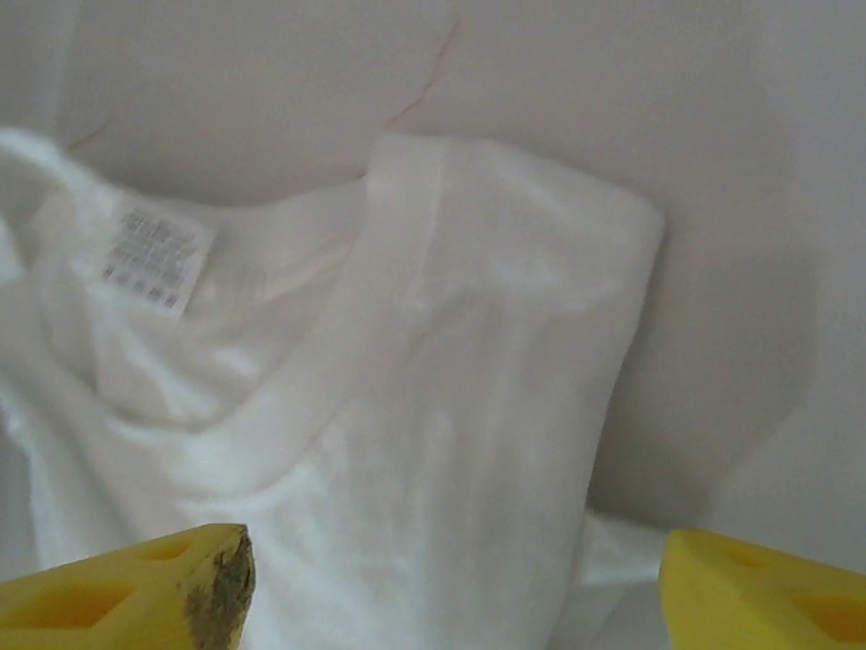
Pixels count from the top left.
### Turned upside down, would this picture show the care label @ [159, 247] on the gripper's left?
no

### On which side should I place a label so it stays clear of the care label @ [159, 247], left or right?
right

